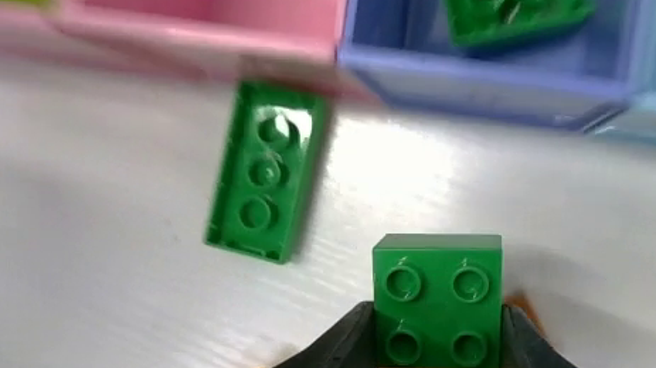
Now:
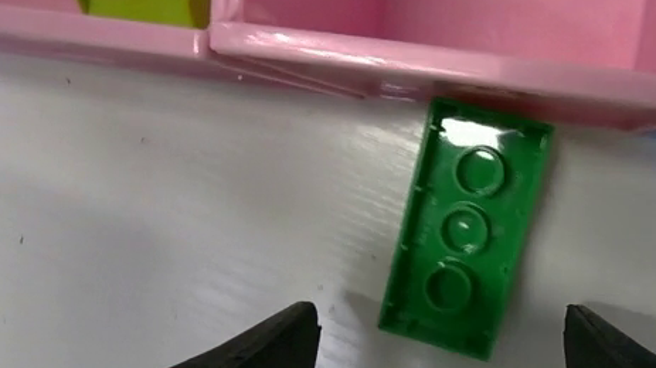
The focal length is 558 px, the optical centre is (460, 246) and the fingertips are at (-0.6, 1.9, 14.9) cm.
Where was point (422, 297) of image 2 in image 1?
[237, 221]
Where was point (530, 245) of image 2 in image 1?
[313, 185]
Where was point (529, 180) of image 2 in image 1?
[307, 138]
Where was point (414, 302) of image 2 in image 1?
[231, 224]
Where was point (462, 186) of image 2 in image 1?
[263, 142]
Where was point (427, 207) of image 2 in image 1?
[239, 156]
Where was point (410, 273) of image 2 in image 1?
[227, 204]
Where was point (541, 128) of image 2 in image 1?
[312, 102]
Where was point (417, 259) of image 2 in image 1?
[232, 193]
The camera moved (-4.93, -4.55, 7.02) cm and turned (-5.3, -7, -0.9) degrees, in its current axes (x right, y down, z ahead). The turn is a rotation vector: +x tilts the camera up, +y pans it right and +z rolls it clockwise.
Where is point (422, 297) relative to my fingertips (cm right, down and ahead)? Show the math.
Same point in image 1: (237, 221)
Lens distortion: small
Without the rotation = (237, 221) rotated by (5.3, 7, 0.9) degrees = (312, 168)
Parallax in y = 168 - 297 = -129 px
Pixels from centre = 168 - 246 = -78 px
Depth = (focal length * move down - pixels from centre * move ahead) / parallax = (558 * (-4.55) - (-78) * 7.02) / (-129) = (-2538.9 - (-547.56)) / (-129) = -1991.34 / (-129) = 15.4 cm
Right of the camera = (x - centre x) * depth / focal length = (422 - 460) * 15.4 / 558 = -1.0 cm
Down from the camera = (y - centre y) * depth / focal length = (297 - 246) * 15.4 / 558 = 1.4 cm
Offset = (right, down, depth) - fingertips = (-1.0, 1.4, 15.4) - (-0.6, 1.9, 14.9) = (-0.4, -0.5, 0.5) cm
Between the fingers? maybe
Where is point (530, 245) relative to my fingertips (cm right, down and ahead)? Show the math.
Same point in image 1: (313, 185)
Lens distortion: small
Without the rotation = (313, 185) rotated by (5.3, 7, 0.9) degrees = (384, 132)
Parallax in x = 384 - 530 = -146 px
Pixels from centre = 384 - 460 = -76 px
Depth = (focal length * move right - pixels from centre * move ahead) / parallax = (558 * (-4.93) - (-76) * 7.02) / (-146) = (-2750.94 - (-533.52)) / (-146) = -2217.42 / (-146) = 15.2 cm
Right of the camera = (x - centre x) * depth / focal length = (530 - 460) * 15.2 / 558 = 1.9 cm
Down from the camera = (y - centre y) * depth / focal length = (245 - 246) * 15.2 / 558 = 0.0 cm
Offset = (right, down, depth) - fingertips = (1.9, 0.0, 15.2) - (-0.6, 1.9, 14.9) = (2.5, -1.9, 0.3) cm
Between the fingers? no
